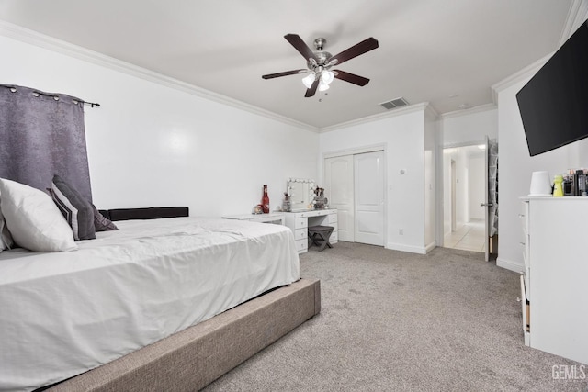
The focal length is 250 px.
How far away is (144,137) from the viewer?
2.99 metres

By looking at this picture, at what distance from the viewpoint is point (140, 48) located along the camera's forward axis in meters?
2.54

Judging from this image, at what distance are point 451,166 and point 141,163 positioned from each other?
24.2 feet

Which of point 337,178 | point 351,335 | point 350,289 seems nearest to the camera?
point 351,335

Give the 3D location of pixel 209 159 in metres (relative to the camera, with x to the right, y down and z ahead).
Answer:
(-1.26, -0.55, 3.68)

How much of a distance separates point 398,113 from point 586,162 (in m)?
2.67

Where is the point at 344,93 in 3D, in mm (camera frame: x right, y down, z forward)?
(766, -1546, 3688)

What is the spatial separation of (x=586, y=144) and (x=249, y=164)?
3948 mm

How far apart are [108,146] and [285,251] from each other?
2.36 metres

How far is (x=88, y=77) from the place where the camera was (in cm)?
263

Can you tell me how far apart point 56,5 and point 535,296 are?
4.19m

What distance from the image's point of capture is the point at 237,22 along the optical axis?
2.17m

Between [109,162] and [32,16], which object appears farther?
[109,162]

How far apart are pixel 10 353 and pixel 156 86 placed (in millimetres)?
3073

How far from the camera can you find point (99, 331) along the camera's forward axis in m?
1.04

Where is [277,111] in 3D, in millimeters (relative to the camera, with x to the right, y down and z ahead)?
(-313, -1554, 4512)

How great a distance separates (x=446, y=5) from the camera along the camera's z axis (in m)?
1.96

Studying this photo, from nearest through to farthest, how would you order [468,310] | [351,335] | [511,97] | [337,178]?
[351,335] < [468,310] < [511,97] < [337,178]

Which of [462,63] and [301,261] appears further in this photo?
[301,261]

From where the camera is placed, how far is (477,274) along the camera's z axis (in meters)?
3.16

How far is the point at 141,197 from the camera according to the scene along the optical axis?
116 inches

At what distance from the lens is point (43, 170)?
2.30 meters
